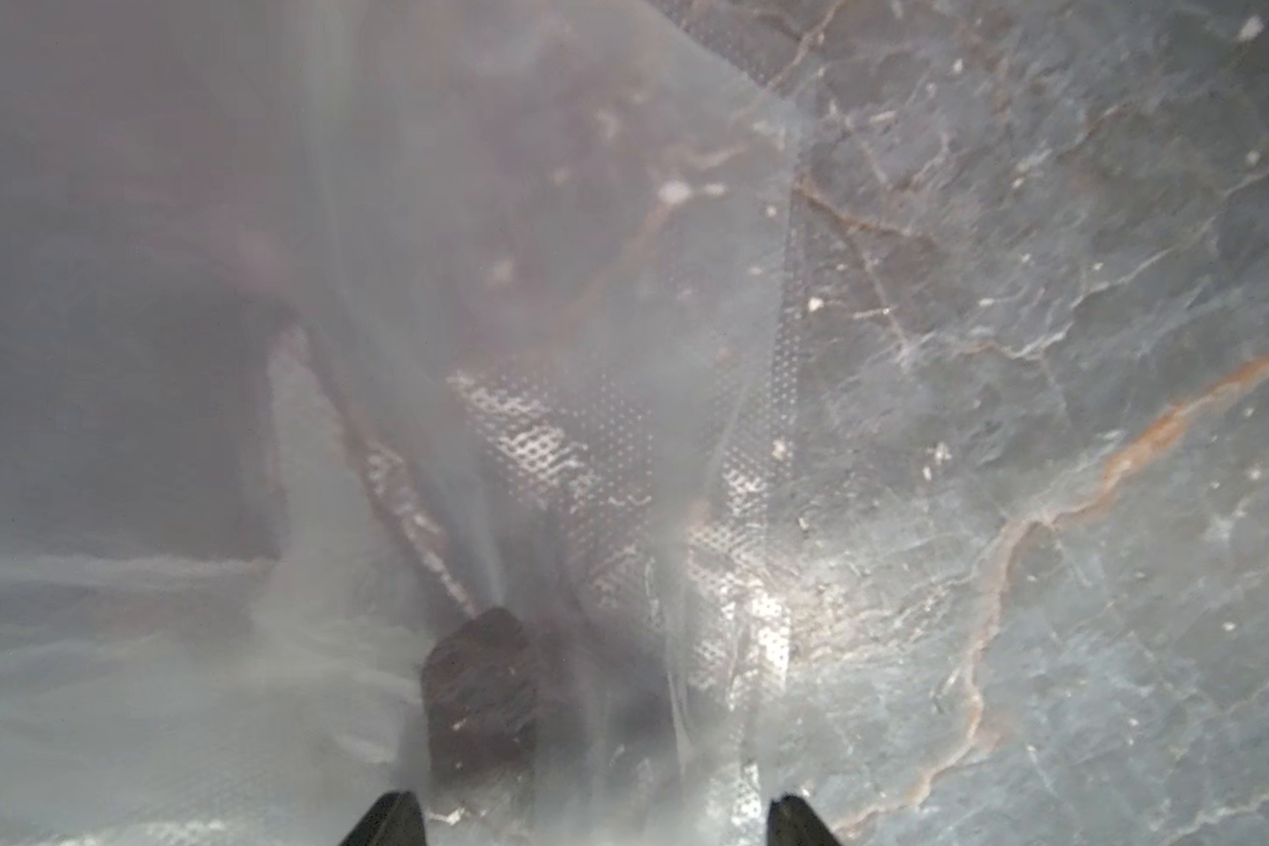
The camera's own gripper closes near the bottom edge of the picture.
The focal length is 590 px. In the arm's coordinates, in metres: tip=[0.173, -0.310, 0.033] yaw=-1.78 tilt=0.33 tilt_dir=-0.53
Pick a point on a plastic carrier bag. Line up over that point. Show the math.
Plastic carrier bag: pixel (557, 418)
Going straight down, the gripper lands at: (572, 751)
Error right in the image ≈ -0.001 m
Error up in the image ≈ 0.060 m
Image right, in the arm's axes = (cos(yaw), sin(yaw)) = (cos(-1.78), sin(-1.78)) = (-0.208, -0.978)
Image up, in the arm's axes = (-sin(yaw), cos(yaw)) = (0.978, -0.208)
Move = error right · image right + error up · image up = -0.001 · (-0.208, -0.978) + 0.060 · (0.978, -0.208) = (0.059, -0.012) m
Target = tip + move = (0.173, -0.310) + (0.059, -0.012) = (0.232, -0.322) m
Distance to move = √(0.059² + (-0.012)²) = 0.060 m
Lined up already (within 0.02 m)? 0.060 ≥ 0.02, so no
